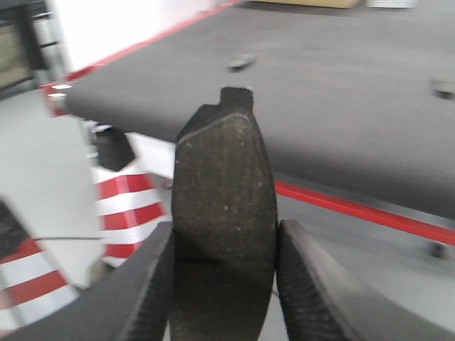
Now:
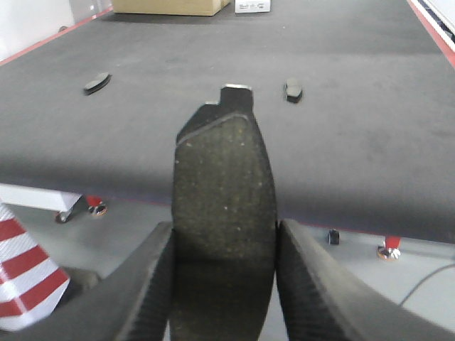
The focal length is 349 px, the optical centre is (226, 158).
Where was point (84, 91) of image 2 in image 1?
[229, 69]
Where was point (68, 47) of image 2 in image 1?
[210, 29]
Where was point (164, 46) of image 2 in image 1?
[300, 34]
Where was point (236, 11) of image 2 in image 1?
[370, 5]
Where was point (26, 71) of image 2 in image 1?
[177, 47]
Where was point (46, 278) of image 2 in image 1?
hidden
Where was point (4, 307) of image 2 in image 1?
[124, 250]
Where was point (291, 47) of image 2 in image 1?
[438, 44]
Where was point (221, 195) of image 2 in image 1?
moved
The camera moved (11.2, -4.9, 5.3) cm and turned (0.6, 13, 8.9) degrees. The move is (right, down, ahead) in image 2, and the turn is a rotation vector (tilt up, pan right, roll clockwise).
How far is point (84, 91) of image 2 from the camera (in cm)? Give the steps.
Match in image 1: (229, 69)
Lens distortion: small
With the camera's turn undone = (229, 69) rotated by (-0.6, -13, -8.9) degrees = (135, 77)
Parallax in x = 135 - 84 = 51 px
Pixels from centre = 135 - 226 = -91 px
Depth = (focal length * move right - pixels from centre * move ahead) / parallax = (349 * 11.2 - (-91) * 5.3) / 51 = (3908.8 - (-482.3)) / 51 = 4391.1 / 51 = 86.1 cm
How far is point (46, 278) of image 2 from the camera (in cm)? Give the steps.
Match in image 1: hidden, so can't triangulate
Estimated depth ≈ 116.7 cm
